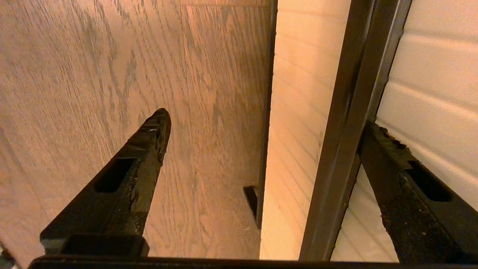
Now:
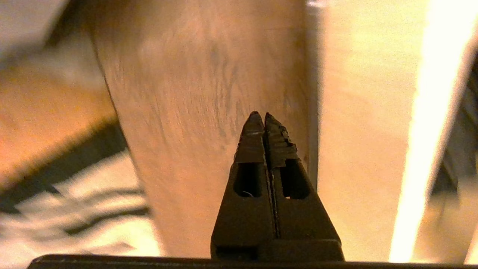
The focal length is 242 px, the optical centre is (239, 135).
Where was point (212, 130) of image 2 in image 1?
[96, 154]
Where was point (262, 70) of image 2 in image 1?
[179, 73]
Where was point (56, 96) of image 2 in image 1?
out of view
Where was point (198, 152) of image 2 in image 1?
[74, 183]
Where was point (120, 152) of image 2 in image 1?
out of view
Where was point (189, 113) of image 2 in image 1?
[52, 128]
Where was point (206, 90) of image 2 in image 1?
[81, 96]
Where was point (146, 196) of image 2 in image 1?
out of view
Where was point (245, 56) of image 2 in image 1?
[150, 47]
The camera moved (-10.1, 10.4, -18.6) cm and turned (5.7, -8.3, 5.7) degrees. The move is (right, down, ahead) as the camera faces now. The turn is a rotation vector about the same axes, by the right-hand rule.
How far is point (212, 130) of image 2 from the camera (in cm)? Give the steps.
In image 1: (96, 154)
Lens distortion: small
Without the rotation = (96, 154) rotated by (-5.7, 8.3, -5.7) degrees = (142, 188)
Parallax in x = 142 - 212 = -70 px
Pixels from centre = 142 - 239 = -97 px
Depth = (focal length * move right - pixels from centre * move ahead) / parallax = (242 * (-10.1) - (-97) * (-18.6)) / (-70) = (-2444.2 - 1804.2) / (-70) = -4248.4 / (-70) = 60.7 cm
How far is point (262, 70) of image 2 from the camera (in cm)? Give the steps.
In image 1: (179, 73)
Lens distortion: small
Without the rotation = (179, 73) rotated by (-5.7, 8.3, -5.7) degrees = (212, 104)
Parallax in x = 212 - 262 = -50 px
Pixels from centre = 212 - 239 = -27 px
Depth = (focal length * move right - pixels from centre * move ahead) / parallax = (242 * (-10.1) - (-27) * (-18.6)) / (-50) = (-2444.2 - 502.2) / (-50) = -2946.4 / (-50) = 58.9 cm
